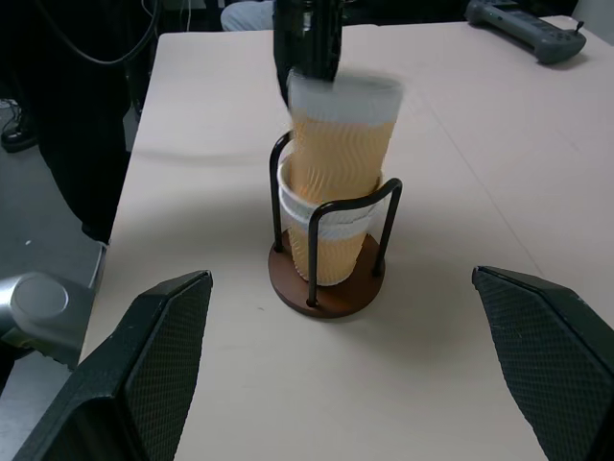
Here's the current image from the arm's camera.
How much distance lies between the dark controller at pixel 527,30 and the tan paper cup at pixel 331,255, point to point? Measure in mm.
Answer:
611 mm
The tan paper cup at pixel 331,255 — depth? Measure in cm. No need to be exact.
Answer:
27 cm
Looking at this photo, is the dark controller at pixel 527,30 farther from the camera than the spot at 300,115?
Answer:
Yes
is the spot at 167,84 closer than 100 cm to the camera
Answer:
Yes
